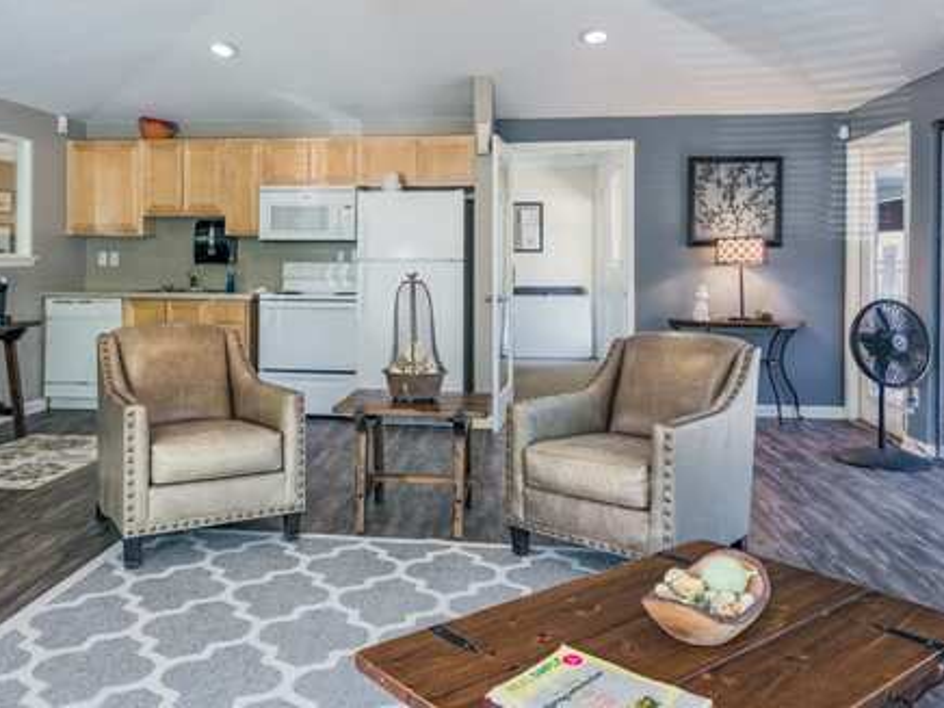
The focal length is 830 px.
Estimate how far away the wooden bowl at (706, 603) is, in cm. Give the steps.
Endpoints: (642, 597), (770, 597)
Physical size ≈ 26.4 cm
Apparent size = 770 − 642 = 128 px
Distance = focal length × physical size ÷ apparent size = 830 × 26.4 ÷ 128 = 171.2 cm
